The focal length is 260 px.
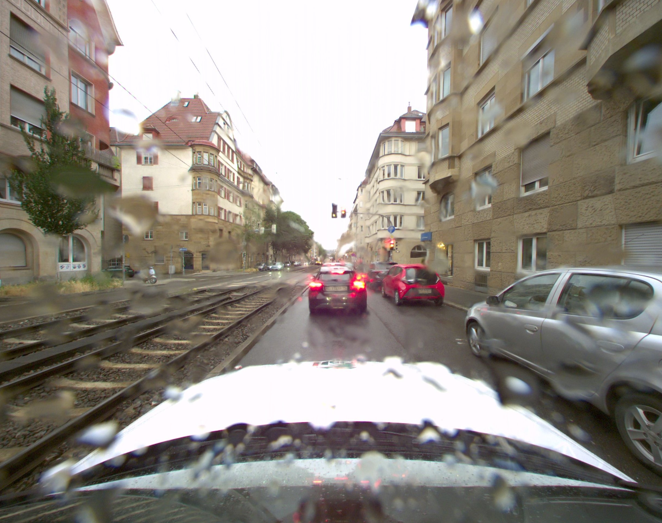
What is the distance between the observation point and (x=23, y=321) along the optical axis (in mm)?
6450

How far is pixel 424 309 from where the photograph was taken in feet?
27.5

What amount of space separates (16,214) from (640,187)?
24223 millimetres

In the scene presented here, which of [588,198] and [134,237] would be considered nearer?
[588,198]

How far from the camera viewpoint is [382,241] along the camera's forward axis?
3495 centimetres

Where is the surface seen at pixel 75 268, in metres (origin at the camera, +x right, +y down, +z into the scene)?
(-16.44, 0.48, 16.89)

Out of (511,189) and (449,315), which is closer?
(449,315)

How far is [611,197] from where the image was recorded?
640 cm

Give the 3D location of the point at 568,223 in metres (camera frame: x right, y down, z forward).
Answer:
(6.80, -1.08, 7.55)

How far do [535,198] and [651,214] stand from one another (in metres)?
3.33

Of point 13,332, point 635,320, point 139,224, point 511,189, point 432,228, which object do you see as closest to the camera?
point 635,320

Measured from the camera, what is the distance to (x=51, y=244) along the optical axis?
15124 millimetres

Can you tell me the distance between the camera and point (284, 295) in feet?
41.8

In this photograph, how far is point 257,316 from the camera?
778 centimetres

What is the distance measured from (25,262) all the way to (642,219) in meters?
24.9

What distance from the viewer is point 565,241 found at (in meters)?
7.65

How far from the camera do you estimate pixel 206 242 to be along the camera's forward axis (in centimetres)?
3449

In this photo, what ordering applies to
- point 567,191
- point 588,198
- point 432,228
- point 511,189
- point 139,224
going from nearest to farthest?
point 588,198
point 567,191
point 511,189
point 432,228
point 139,224

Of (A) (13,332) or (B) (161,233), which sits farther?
(B) (161,233)

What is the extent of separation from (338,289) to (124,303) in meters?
7.99

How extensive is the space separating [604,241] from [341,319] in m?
6.95

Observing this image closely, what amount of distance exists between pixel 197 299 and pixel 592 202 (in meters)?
13.0

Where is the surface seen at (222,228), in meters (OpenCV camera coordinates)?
(-15.99, -4.83, 38.78)
